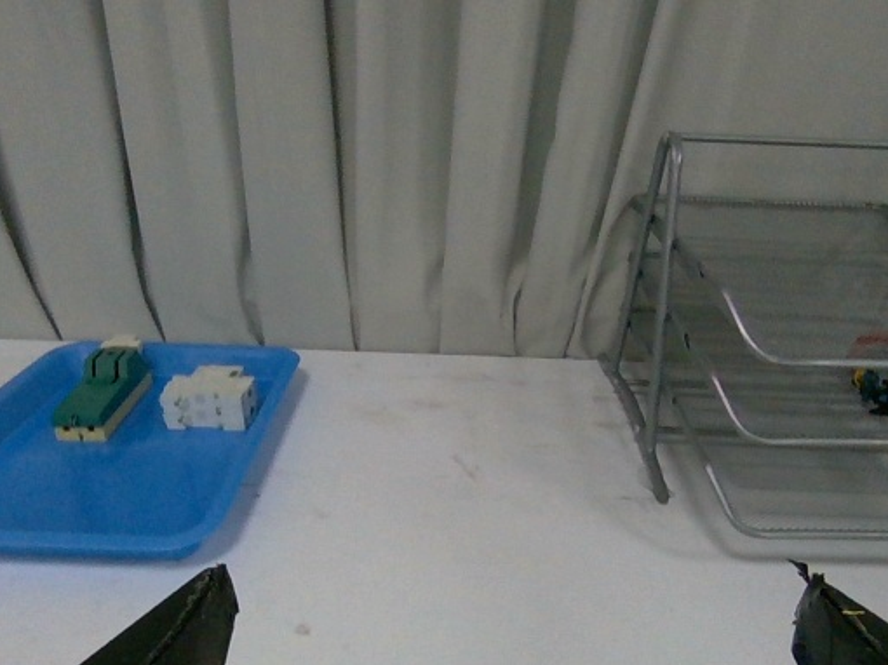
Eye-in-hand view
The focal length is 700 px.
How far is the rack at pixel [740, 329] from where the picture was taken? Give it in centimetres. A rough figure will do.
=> Estimated at 44cm.
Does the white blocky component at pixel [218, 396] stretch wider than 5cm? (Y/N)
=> Y
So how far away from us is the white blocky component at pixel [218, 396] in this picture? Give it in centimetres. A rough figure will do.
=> It's roughly 63cm from the lens.
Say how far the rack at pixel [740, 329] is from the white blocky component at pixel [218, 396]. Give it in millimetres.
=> It comes to 436mm.
